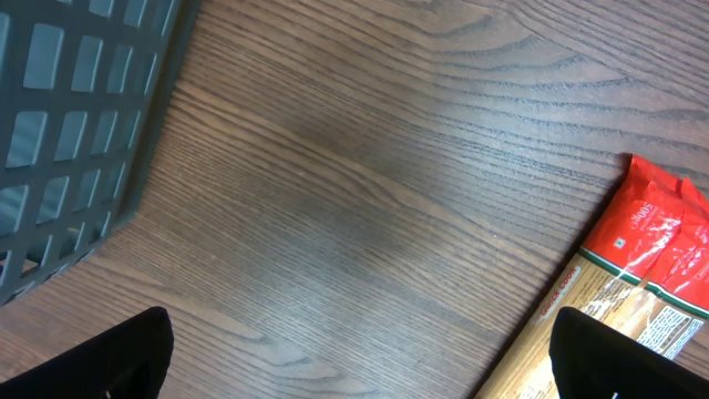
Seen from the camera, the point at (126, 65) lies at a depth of 19.2cm.
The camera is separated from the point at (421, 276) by 26.9cm.
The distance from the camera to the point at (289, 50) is 24.9cm.
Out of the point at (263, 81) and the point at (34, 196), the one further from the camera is the point at (263, 81).
